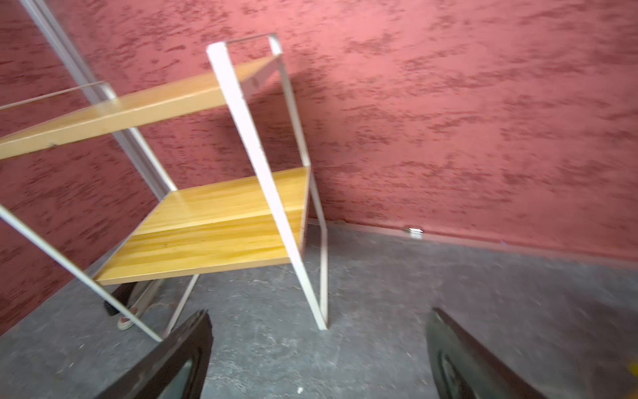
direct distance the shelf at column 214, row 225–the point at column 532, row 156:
0.47 metres
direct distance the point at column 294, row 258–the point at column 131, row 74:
0.62 metres
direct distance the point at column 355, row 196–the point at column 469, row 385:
0.43 metres
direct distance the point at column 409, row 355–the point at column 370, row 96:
0.35 metres
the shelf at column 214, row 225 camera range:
0.34 metres
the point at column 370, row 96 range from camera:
0.36 metres
